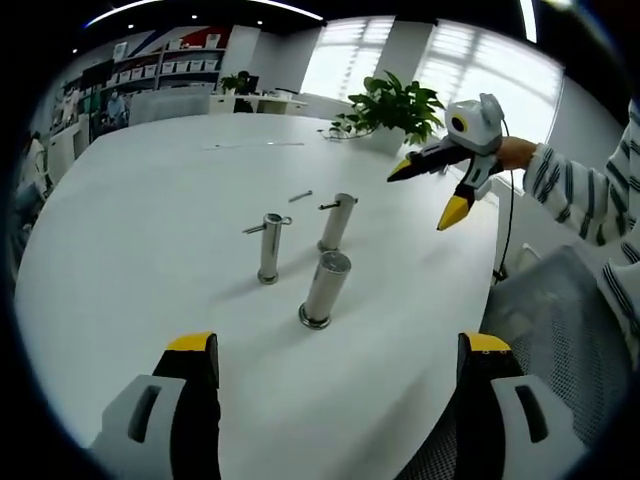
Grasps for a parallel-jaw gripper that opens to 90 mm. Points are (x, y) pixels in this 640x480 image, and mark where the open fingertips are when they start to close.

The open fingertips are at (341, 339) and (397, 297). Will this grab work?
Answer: No

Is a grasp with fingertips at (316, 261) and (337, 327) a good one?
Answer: Yes

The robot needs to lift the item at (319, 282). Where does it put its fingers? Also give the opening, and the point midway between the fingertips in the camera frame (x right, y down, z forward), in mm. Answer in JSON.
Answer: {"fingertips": [[296, 280], [351, 303]], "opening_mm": 42, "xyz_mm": [-7, 33, 145]}

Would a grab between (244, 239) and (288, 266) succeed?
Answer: Yes

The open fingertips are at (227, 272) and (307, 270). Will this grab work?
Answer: No

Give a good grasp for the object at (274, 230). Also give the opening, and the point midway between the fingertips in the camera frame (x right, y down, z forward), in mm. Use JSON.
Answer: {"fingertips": [[251, 241], [286, 258]], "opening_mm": 32, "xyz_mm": [-51, 4, 161]}

